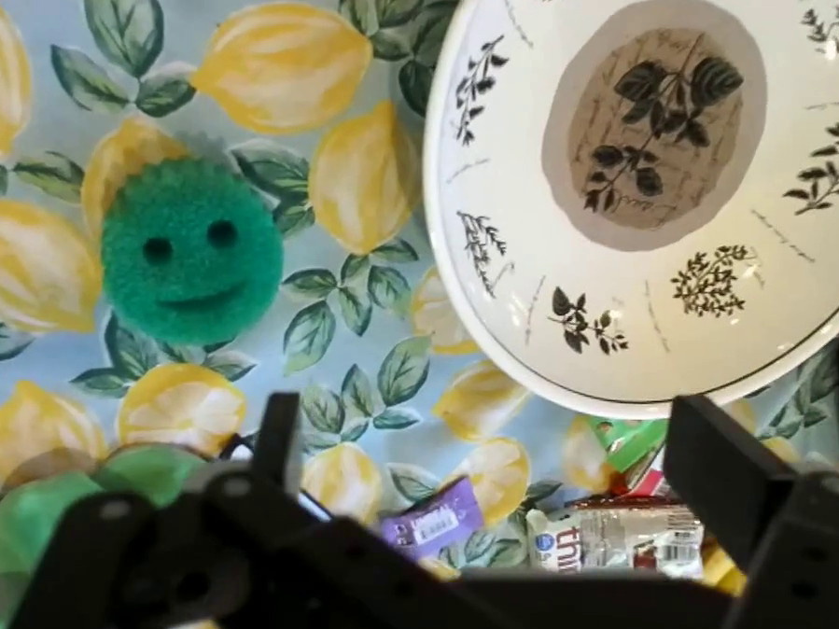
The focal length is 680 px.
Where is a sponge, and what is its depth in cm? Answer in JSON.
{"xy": [191, 251], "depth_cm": 35.7}
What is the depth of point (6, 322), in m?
0.386
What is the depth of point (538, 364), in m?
0.408
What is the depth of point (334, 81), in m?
0.380
